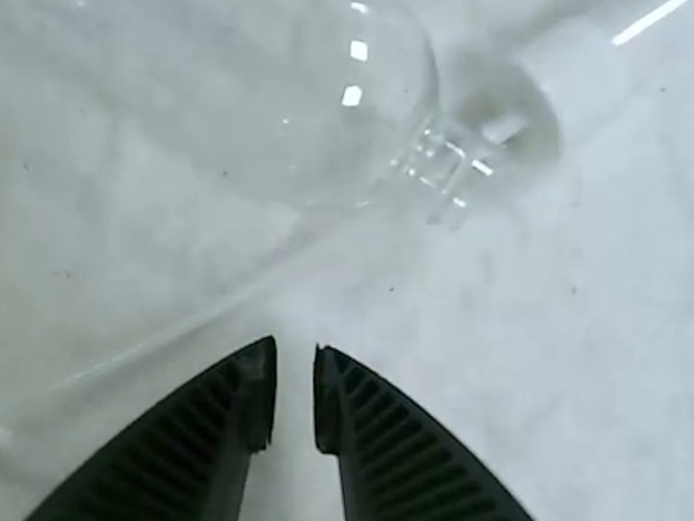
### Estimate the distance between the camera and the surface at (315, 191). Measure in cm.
around 15.0 cm

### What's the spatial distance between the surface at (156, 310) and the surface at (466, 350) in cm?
around 6.8 cm

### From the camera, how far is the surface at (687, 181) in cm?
around 15.2 cm

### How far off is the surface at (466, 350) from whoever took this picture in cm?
around 14.7 cm

